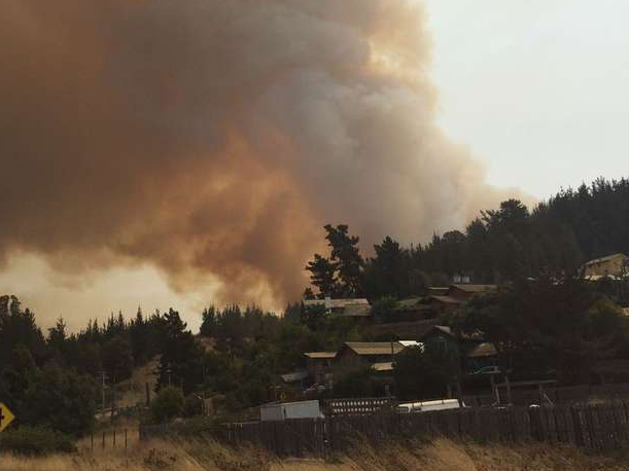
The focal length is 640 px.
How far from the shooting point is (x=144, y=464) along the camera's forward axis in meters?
25.7

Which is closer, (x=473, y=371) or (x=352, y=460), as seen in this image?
(x=352, y=460)

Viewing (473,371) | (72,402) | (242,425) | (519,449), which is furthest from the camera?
(473,371)

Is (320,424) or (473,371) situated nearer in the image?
(320,424)

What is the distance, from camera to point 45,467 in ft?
92.2

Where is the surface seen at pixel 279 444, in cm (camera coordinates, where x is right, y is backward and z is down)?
(-156, -2859, 931)

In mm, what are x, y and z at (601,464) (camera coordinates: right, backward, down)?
(7465, -17014, 5959)

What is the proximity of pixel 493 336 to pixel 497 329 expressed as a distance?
107cm

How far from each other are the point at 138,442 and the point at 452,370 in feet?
104

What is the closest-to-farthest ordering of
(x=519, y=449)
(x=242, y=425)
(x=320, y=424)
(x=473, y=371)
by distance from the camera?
(x=519, y=449) < (x=320, y=424) < (x=242, y=425) < (x=473, y=371)

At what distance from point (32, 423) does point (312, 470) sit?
4578 cm

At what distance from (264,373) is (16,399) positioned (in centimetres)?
2875

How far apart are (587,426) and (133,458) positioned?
62.3ft

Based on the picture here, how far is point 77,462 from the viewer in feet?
94.7

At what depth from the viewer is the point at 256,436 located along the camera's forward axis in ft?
98.1

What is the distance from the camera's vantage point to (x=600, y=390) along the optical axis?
4636 cm

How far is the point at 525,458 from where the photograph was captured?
59.1 feet

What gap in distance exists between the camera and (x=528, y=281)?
64084mm

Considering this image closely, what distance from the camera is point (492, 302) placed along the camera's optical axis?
7268 centimetres

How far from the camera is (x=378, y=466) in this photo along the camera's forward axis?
19.5 meters

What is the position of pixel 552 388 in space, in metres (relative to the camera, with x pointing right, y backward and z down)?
(19.71, -54.13, 12.68)

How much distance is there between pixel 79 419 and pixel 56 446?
19933mm
